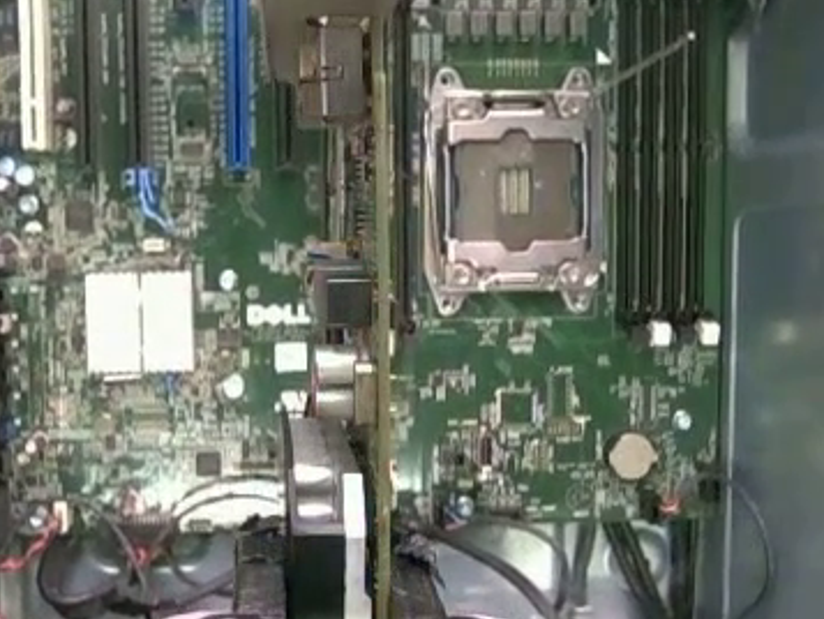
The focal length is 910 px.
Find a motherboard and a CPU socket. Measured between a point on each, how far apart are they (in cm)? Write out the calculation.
Motherboard: at (174, 225), depth ≈ 38.1 cm
CPU socket: at (511, 167), depth ≈ 38.2 cm
Difference across the image ≈ 14.3 cm
Depth difference = 38.2 - 38.1 = 0.1 cm
Straight-line distance = √(difference across the image² + depth difference²) = √(14.3² + 0.1²) = 14.3 cm
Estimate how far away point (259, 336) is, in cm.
38.6
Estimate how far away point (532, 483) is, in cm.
39.3
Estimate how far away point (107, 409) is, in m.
0.39
